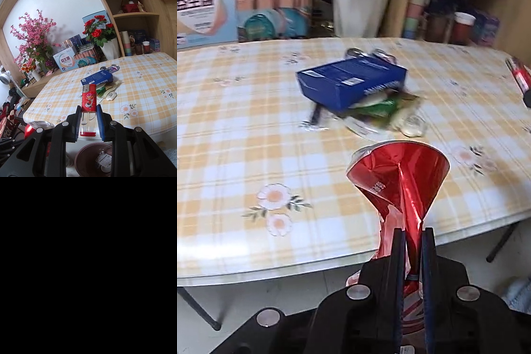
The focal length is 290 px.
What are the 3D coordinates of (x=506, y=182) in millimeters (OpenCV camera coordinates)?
(211, 10, 368)

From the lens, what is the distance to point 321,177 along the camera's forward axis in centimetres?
35.3

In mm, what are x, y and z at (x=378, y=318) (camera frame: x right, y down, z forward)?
(5, 40, 76)

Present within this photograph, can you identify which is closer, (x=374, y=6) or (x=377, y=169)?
(x=377, y=169)

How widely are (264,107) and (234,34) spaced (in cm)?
44.5

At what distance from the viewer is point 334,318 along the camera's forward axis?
0.071 m

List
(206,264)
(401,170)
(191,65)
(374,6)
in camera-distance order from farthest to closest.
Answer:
(374,6) → (191,65) → (206,264) → (401,170)

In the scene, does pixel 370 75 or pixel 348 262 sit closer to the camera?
pixel 348 262

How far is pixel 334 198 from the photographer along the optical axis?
13.13 inches

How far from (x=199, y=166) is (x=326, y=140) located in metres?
0.181

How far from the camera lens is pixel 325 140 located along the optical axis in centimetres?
40.4

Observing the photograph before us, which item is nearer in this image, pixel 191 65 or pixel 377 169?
pixel 377 169

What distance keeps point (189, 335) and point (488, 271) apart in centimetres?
88.9

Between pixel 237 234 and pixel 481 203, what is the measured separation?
29.0cm

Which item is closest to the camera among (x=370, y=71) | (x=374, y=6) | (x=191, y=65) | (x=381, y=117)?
(x=381, y=117)

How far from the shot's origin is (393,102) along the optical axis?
0.421 metres

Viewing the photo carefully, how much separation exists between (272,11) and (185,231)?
0.591 metres

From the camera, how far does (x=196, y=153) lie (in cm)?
36.5

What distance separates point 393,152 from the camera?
0.133 meters

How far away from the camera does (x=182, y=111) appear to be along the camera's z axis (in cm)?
43.1

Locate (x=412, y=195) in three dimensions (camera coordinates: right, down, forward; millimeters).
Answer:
(24, 8, 120)

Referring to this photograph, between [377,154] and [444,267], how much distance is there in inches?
2.51

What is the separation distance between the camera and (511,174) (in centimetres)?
38.3
